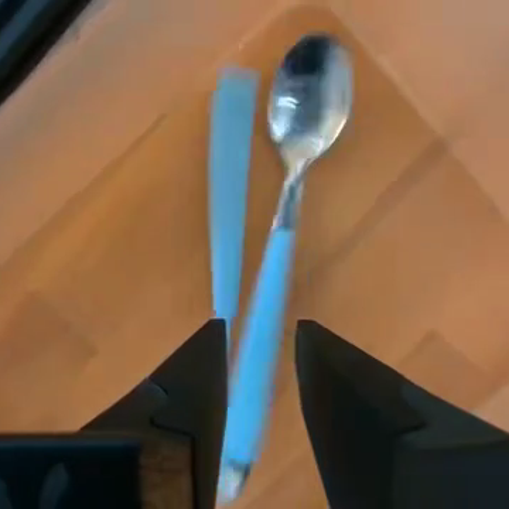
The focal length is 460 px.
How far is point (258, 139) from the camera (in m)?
0.174
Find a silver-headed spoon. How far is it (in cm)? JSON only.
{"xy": [308, 110], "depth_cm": 16.3}
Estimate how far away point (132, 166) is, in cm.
17.7
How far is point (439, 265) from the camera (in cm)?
17.5
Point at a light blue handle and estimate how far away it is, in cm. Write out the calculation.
Position in the image: (262, 334)
Endpoints: (237, 464), (280, 227)
Span in pixels = √((280 - 237)² + (464 - 227)²) = 241 px
Real span ≈ 9.1 cm
Distance = focal length × real span / span in pixels = 460 × 9.1 / 241 = 17.4 cm
